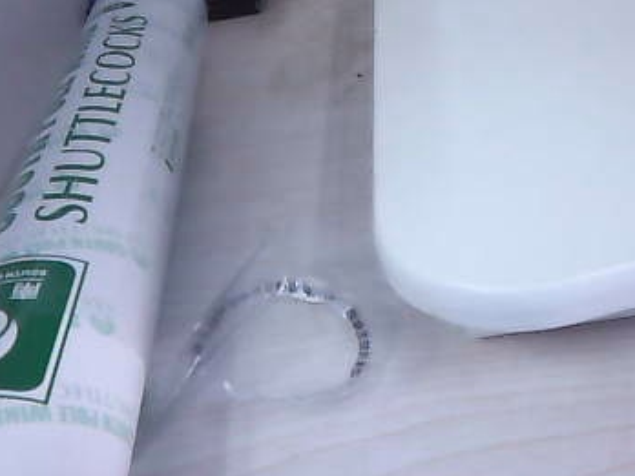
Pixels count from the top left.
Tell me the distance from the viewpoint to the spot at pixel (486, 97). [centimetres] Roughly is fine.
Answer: 31
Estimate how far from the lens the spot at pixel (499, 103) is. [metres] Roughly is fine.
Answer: 0.30
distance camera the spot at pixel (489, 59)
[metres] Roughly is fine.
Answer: 0.33
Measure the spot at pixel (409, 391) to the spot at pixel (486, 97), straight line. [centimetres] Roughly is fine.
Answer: 11
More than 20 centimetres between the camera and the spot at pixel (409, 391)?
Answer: yep
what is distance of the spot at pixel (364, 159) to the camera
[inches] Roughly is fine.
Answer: 16
